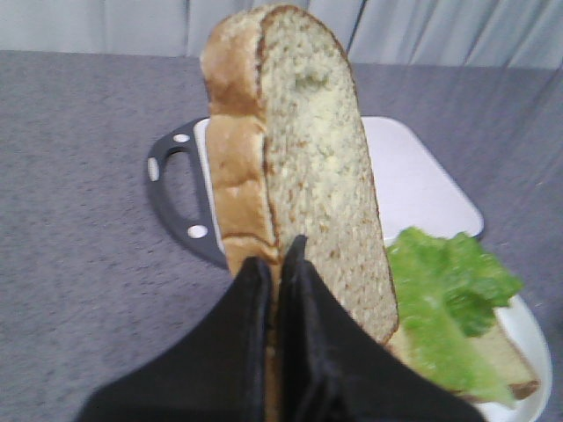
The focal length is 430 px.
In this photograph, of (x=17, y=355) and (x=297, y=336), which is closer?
(x=297, y=336)

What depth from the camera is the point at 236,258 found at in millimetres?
125

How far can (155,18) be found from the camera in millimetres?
636

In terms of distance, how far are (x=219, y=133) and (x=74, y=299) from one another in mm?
275

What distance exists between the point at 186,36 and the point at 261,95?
0.606 meters

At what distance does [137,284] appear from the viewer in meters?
0.355

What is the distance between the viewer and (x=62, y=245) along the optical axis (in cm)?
37.1

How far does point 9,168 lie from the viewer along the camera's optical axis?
16.97 inches

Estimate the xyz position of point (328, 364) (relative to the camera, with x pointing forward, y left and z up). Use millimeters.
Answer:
(69, -7, -27)

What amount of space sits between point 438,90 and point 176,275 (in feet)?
1.950

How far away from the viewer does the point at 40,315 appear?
0.321m

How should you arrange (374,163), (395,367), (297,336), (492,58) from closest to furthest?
1. (395,367)
2. (297,336)
3. (374,163)
4. (492,58)

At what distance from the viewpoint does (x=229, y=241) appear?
12.5 cm

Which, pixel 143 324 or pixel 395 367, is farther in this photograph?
pixel 143 324

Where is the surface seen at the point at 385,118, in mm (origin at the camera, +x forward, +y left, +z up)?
(637, -153, 108)

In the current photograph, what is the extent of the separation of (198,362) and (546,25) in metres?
1.030

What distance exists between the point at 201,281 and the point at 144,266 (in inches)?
1.96

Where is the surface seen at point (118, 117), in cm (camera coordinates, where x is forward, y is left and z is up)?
(53.1, 20.1, 9.1)

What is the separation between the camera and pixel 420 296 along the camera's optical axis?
33.9 centimetres

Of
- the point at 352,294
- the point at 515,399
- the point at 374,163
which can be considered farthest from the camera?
the point at 374,163

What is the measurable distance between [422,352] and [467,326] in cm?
5.2

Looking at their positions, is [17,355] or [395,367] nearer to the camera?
[395,367]

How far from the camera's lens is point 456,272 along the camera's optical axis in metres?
0.358
